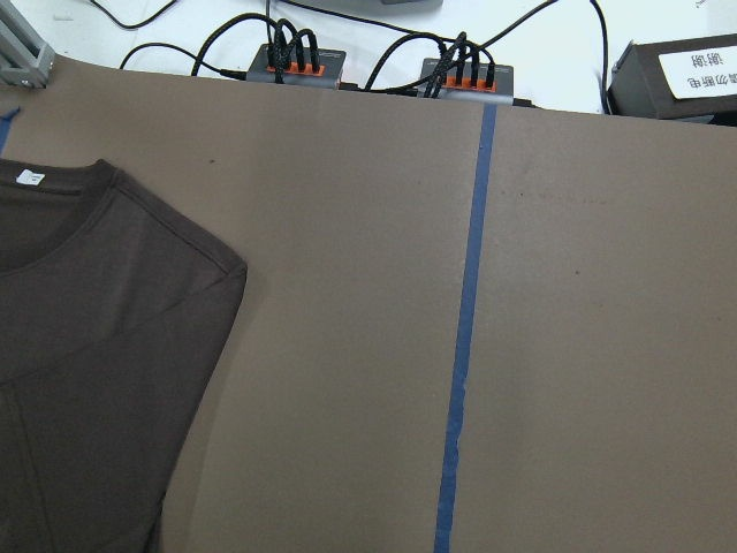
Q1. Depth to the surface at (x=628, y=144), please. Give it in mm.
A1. 415

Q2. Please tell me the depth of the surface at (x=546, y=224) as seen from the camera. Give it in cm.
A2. 39.9

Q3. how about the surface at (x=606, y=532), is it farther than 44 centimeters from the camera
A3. No

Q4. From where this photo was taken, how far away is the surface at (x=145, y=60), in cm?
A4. 58.7

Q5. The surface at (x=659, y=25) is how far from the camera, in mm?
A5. 571

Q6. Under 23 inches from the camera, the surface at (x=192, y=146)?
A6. Yes

